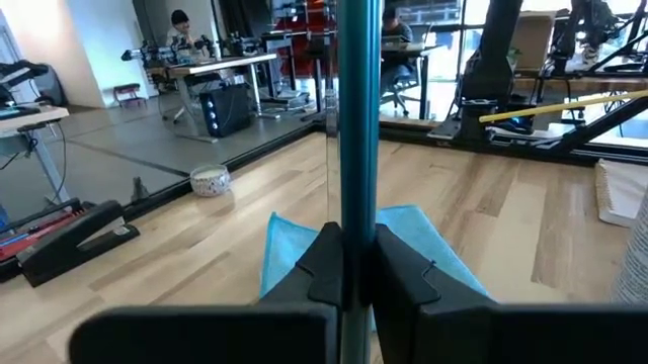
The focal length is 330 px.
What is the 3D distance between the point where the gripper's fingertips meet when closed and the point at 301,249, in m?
0.24

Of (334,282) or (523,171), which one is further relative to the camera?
(523,171)

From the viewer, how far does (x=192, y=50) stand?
141.97 inches

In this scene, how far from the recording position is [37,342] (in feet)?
0.99

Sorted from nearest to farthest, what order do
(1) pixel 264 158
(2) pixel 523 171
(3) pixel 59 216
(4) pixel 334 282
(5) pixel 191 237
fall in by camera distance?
(4) pixel 334 282, (5) pixel 191 237, (2) pixel 523 171, (1) pixel 264 158, (3) pixel 59 216

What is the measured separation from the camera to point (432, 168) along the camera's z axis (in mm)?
609

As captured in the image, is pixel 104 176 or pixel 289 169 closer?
pixel 289 169

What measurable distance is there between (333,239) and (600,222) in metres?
0.48

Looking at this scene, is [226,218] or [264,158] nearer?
[226,218]

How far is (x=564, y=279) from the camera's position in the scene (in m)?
0.34

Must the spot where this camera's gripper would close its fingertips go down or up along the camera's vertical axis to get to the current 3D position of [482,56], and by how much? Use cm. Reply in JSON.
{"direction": "up", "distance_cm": 23.9}

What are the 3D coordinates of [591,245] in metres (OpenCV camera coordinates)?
(0.313, 0.071, 0.382)

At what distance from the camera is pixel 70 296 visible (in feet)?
1.16

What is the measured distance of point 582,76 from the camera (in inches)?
73.10

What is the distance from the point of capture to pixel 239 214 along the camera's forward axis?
0.50 metres

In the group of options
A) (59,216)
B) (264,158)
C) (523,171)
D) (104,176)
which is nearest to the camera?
(523,171)

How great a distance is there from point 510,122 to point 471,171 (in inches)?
7.69

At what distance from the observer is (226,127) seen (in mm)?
3848

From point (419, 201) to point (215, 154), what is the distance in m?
3.13

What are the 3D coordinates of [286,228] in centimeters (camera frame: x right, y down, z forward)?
(-4.5, 4.8, 36.5)

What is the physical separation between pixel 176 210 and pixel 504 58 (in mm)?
596

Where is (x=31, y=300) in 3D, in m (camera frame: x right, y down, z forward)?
(-0.321, 0.126, 0.354)

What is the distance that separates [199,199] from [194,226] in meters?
0.09

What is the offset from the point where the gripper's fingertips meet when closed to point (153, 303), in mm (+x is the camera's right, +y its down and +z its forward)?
(-189, 104, 226)

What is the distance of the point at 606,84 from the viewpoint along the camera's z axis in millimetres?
1799

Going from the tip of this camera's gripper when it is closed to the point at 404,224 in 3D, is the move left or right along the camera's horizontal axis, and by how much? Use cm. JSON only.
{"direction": "right", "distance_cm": 8.7}

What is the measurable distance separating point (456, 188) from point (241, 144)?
324.8cm
